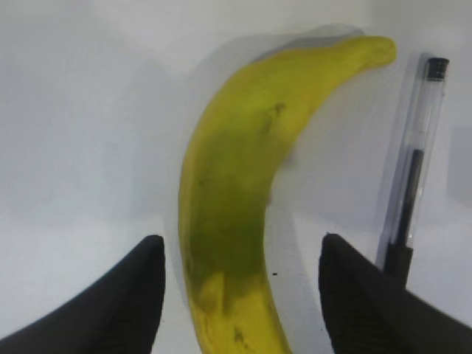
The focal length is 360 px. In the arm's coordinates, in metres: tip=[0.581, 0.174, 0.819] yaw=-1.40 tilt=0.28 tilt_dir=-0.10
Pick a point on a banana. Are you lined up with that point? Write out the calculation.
Banana: pixel (249, 125)
Where the gripper would land: (241, 256)
Gap right in the image ≈ 0.003 m
Gap up in the image ≈ 0.044 m
Image right, in the arm's axes = (cos(yaw), sin(yaw)) = (cos(-1.40), sin(-1.40)) = (0.170, -0.985)
Image up, in the arm's axes = (-sin(yaw), cos(yaw)) = (0.985, 0.170)
Move = gap right × image right + gap up × image up = 0.003 × (0.170, -0.985) + 0.044 × (0.985, 0.170) = (0.044, 0.005) m
New position = tip + move = (0.581, 0.174) + (0.044, 0.005) = (0.625, 0.179) m
Distance to move = √(0.044² + 0.005²) = 0.044 m
Lined up (within 0.02 m)? 0.044 ≥ 0.02, so no
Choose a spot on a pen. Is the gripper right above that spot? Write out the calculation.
Pen: pixel (420, 132)
Where the gripper would land: (241, 256)
Gap right in the image ≈ 0.082 m
Gap up in the image ≈ 0.043 m
Image right, in the arm's axes = (cos(yaw), sin(yaw)) = (cos(-1.40), sin(-1.40)) = (0.170, -0.985)
Image up, in the arm's axes = (-sin(yaw), cos(yaw)) = (0.985, 0.170)
Move = gap right × image right + gap up × image up = 0.082 × (0.170, -0.985) + 0.043 × (0.985, 0.170) = (0.056, -0.073) m
New position = tip + move = (0.581, 0.174) + (0.056, -0.073) = (0.637, 0.101) m
Distance to move = √(0.056² + (-0.073)²) = 0.092 m
Lined up (within 0.02 m)? 0.092 ≥ 0.02, so no
